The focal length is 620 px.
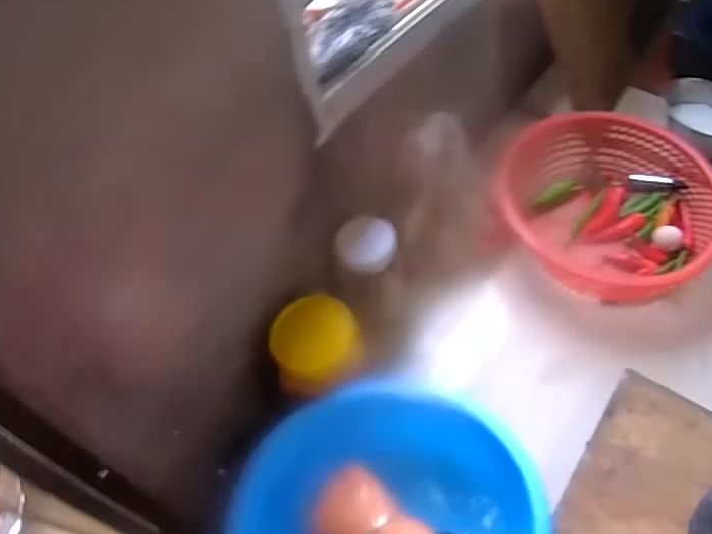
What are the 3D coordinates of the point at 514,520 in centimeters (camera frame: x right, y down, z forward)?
(17.2, 27.5, 62.3)

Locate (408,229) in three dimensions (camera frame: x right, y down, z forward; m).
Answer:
(0.071, -0.052, 0.851)

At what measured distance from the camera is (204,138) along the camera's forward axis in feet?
1.687

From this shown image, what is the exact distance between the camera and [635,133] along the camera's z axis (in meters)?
0.898

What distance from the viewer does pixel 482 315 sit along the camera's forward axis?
84.8cm

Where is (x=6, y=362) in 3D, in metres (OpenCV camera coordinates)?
(-0.259, 0.060, 0.402)

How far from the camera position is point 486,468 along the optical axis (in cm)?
66.8

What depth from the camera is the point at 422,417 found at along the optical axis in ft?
2.281

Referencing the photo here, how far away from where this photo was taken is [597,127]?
2.964 ft

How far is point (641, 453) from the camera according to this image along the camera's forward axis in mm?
626

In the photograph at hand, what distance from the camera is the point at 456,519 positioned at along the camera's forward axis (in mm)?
642

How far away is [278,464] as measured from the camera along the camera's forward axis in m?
0.658
